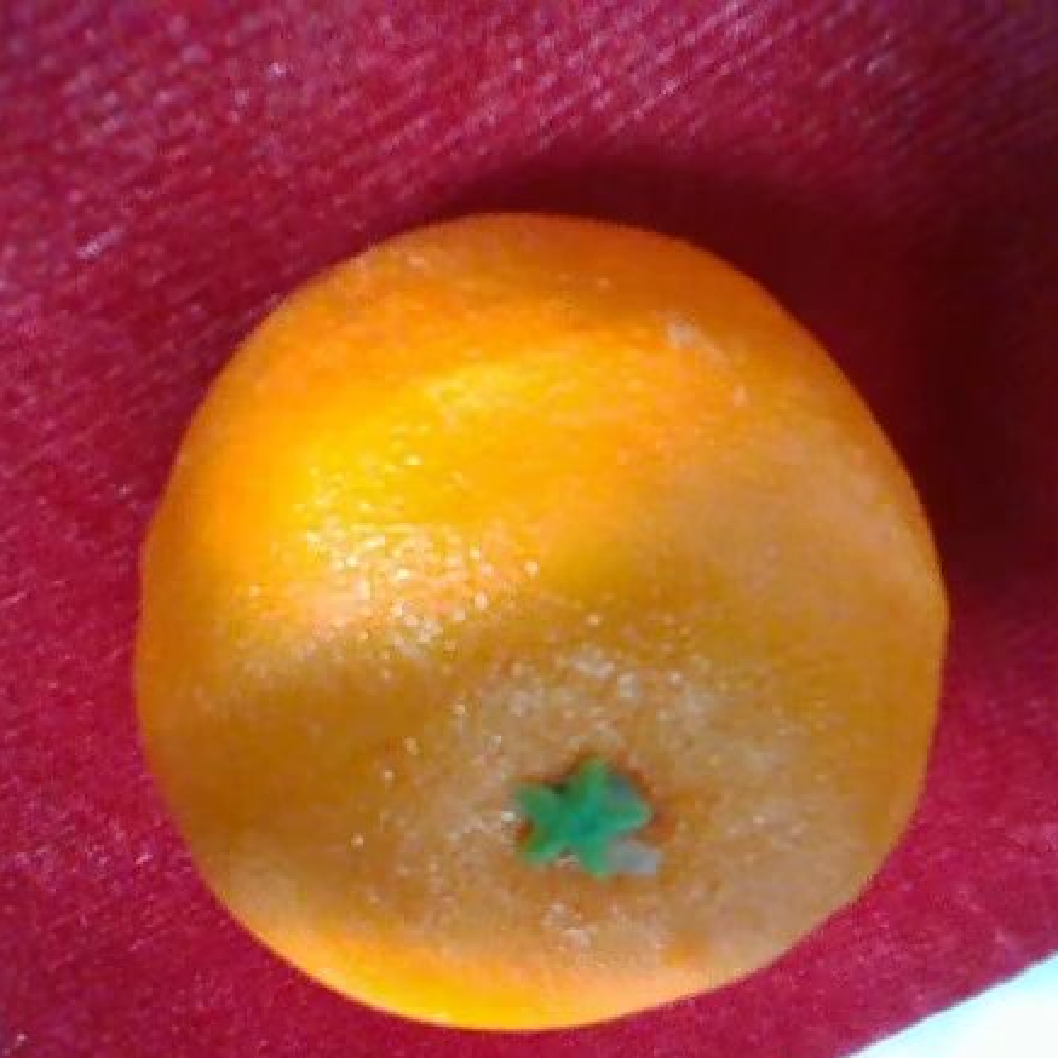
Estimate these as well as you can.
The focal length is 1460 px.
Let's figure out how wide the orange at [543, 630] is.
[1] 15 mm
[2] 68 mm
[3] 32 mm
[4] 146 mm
[2] 68 mm
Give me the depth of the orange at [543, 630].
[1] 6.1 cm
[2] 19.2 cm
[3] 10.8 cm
[3] 10.8 cm
